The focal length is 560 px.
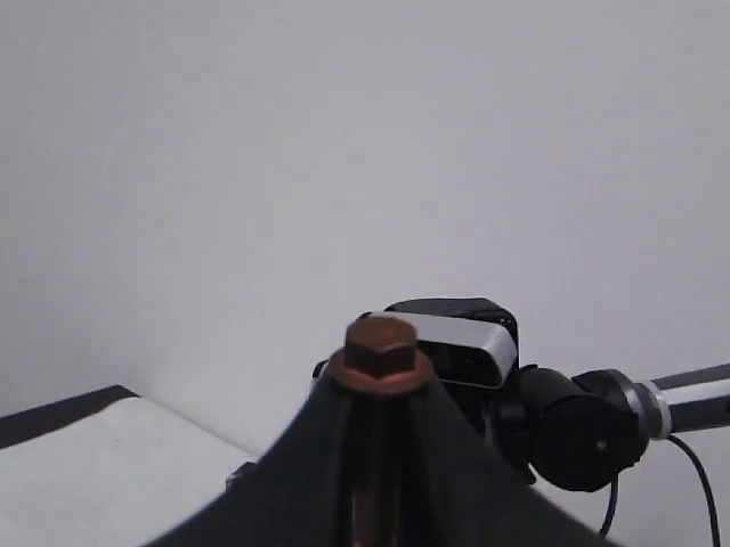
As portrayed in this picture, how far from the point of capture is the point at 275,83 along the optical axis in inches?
29.44

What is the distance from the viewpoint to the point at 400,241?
0.701 m

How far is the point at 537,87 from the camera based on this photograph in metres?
0.628

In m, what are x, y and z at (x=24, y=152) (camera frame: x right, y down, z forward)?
(-0.537, -0.153, 0.894)

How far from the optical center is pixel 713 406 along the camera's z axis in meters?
0.357

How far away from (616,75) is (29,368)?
926 mm

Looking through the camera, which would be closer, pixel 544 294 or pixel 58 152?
pixel 544 294

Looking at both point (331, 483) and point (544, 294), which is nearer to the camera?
point (331, 483)

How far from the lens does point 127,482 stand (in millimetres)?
621

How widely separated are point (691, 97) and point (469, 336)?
0.468 m

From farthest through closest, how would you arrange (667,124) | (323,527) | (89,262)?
(89,262)
(667,124)
(323,527)

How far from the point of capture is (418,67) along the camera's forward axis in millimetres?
675

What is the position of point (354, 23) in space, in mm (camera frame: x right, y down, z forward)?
(-15, -280, 702)

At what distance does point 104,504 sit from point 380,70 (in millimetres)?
567

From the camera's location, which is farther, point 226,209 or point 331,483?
point 226,209

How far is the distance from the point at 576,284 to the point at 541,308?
47 mm

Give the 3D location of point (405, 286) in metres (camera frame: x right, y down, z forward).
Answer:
(0.049, 0.047, 0.697)

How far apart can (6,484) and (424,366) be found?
1.953ft

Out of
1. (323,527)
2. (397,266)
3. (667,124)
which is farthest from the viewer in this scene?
(397,266)

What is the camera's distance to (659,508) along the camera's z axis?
0.642 meters

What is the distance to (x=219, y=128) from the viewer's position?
2.568 ft

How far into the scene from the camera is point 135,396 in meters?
0.822

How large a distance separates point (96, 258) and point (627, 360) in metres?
0.742
